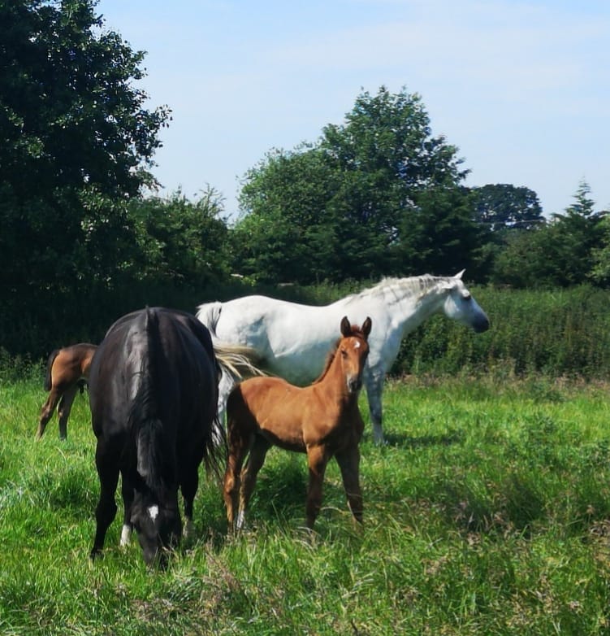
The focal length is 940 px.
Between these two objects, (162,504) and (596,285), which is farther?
(596,285)

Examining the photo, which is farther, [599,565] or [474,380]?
[474,380]

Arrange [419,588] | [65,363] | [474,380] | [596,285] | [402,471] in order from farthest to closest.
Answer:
[596,285]
[474,380]
[65,363]
[402,471]
[419,588]

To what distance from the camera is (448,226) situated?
133 feet

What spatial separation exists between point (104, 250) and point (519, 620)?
1692 cm

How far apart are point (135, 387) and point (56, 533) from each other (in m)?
1.42

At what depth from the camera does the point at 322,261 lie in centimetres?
4119

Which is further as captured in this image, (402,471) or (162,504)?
(402,471)

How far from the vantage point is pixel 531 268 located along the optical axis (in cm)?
3506

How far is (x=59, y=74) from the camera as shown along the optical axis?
66.7 feet

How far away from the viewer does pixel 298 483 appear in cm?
758

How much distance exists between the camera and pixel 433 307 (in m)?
13.0

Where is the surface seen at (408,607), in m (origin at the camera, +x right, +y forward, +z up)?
(0.49, 4.41, -1.36)

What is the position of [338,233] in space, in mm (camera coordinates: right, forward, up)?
(1490, 41906, 3797)

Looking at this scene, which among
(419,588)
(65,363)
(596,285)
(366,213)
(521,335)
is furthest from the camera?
(366,213)

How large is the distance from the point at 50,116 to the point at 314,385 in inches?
563

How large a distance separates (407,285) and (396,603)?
8.52m

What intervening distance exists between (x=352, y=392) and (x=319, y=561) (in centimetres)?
163

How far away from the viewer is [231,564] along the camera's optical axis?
539cm

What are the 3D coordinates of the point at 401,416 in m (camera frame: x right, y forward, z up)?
(1.36, 13.21, -1.38)

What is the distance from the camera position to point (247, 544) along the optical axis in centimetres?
572

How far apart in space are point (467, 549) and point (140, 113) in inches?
698

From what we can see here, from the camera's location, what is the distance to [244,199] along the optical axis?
68.9 m
